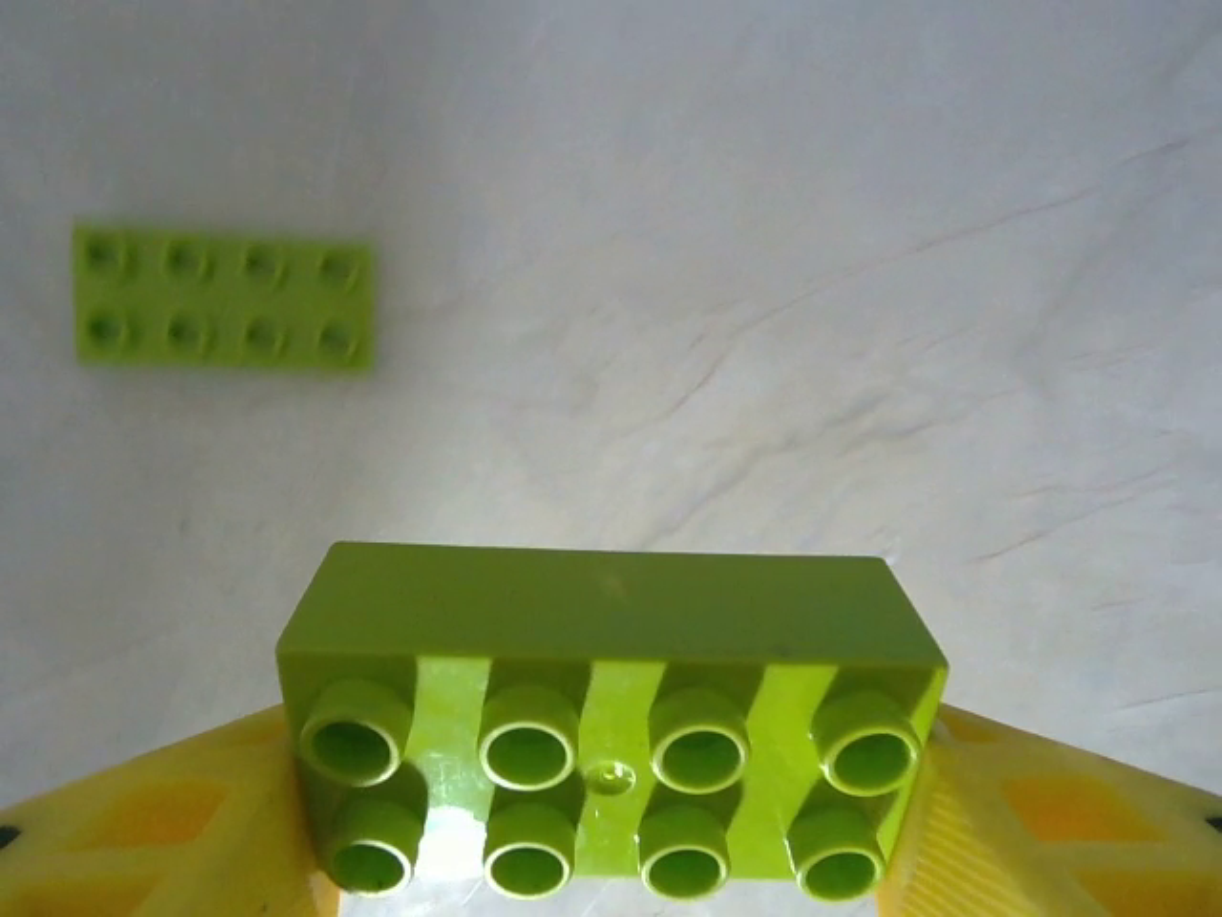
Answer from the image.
Someone behind the camera has a finger on the flat lime green lego at pixel column 224, row 300. Should I tell them to slide it right or left to reach the lime green eight-stud lego at pixel column 611, row 736?
1: right
2: left
Answer: 1
If this picture were rotated 180 degrees, would the flat lime green lego at pixel column 224, row 300 end up to the right or left of the lime green eight-stud lego at pixel column 611, row 736?
1: left
2: right
Answer: 2
Suppose both were swapped for identical balls at the same spots. Which ball would appear tinier, the lime green eight-stud lego at pixel column 611, row 736 or the flat lime green lego at pixel column 224, row 300?
1: the lime green eight-stud lego
2: the flat lime green lego
Answer: 2
Suppose both were swapped for identical balls at the same spots. Which ball would appear larger, the flat lime green lego at pixel column 224, row 300 or the lime green eight-stud lego at pixel column 611, row 736?
1: the lime green eight-stud lego
2: the flat lime green lego
Answer: 1
